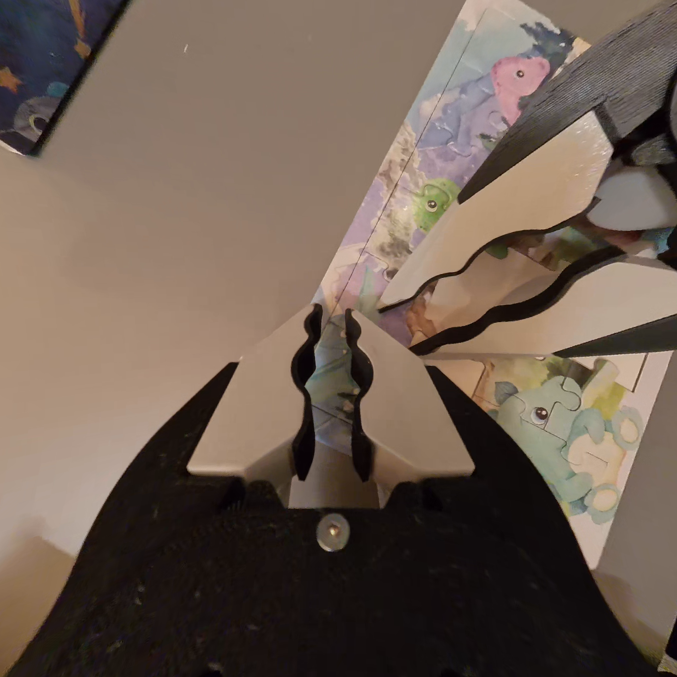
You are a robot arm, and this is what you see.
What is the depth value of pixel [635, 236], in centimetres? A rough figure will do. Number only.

12

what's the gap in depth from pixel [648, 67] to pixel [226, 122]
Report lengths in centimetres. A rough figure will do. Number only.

9

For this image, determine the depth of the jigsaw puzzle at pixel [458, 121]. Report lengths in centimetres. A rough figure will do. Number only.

17

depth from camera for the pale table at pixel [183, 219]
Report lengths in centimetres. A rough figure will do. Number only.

15

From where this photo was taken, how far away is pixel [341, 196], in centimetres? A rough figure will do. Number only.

16

